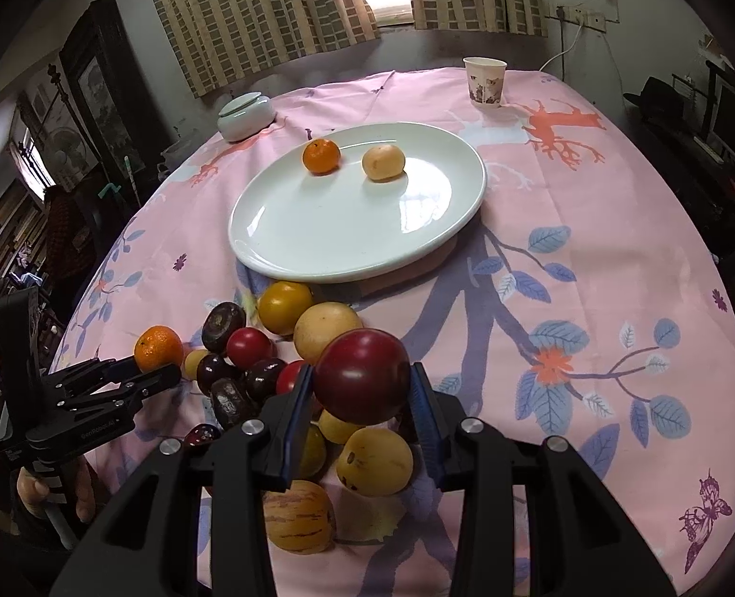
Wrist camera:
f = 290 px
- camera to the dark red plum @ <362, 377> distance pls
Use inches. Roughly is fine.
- 4 in
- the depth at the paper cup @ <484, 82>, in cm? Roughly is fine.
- 34 cm
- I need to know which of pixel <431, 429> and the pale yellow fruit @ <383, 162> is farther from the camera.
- The pale yellow fruit @ <383, 162>
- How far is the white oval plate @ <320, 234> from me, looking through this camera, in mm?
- 262 mm
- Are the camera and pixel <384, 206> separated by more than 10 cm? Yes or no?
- Yes
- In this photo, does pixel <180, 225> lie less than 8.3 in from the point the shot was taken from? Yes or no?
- No
